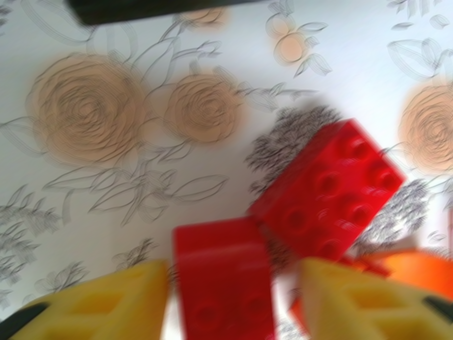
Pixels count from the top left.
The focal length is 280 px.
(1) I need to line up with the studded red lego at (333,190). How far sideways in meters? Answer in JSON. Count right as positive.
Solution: {"right_m": 0.033}
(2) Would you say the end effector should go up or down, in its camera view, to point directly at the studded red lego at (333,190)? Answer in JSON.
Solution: {"value": "up"}
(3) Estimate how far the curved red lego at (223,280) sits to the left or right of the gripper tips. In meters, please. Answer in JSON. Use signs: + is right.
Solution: {"right_m": -0.004}
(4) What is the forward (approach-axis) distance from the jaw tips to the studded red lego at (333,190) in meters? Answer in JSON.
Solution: {"value_m": 0.010}
